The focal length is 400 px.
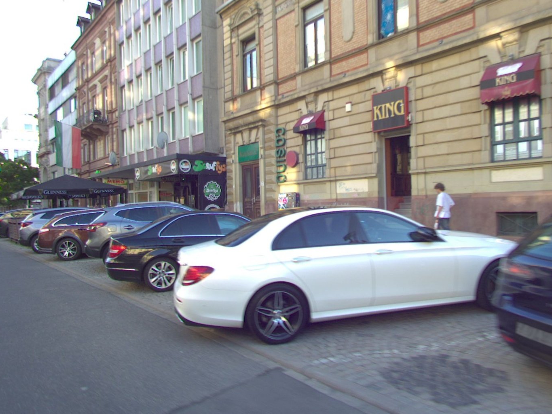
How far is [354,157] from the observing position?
42.8 ft

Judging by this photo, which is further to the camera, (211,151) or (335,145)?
(211,151)

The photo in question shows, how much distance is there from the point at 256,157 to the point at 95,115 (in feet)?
63.9

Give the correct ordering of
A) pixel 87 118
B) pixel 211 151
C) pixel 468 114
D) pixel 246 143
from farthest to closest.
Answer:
1. pixel 87 118
2. pixel 211 151
3. pixel 246 143
4. pixel 468 114

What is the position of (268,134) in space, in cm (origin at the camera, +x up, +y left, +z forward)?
(280, 28, 1606)

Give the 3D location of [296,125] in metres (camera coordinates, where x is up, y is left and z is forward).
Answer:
(2.84, -0.72, 14.38)

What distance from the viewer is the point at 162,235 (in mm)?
7308

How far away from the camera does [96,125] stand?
100ft

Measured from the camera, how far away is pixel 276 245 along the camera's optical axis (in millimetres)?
4432

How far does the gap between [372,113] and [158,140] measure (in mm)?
11277

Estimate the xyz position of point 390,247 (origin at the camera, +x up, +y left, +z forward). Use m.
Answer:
(-0.46, -1.34, 4.73)

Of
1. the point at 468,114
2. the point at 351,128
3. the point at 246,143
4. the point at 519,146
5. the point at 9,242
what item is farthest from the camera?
the point at 9,242

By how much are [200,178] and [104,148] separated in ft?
59.3

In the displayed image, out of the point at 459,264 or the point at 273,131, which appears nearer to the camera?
the point at 459,264

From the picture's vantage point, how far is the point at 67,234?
1224cm

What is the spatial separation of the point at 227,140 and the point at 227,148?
14.7 inches

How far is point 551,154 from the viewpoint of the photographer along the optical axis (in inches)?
344

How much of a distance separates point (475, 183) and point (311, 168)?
19.5 ft

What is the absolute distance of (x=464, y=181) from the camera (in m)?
10.4

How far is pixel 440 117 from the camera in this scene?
10.8m

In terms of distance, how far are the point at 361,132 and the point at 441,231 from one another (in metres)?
8.40

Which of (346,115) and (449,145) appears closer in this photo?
(449,145)

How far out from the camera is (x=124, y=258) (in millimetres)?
7172
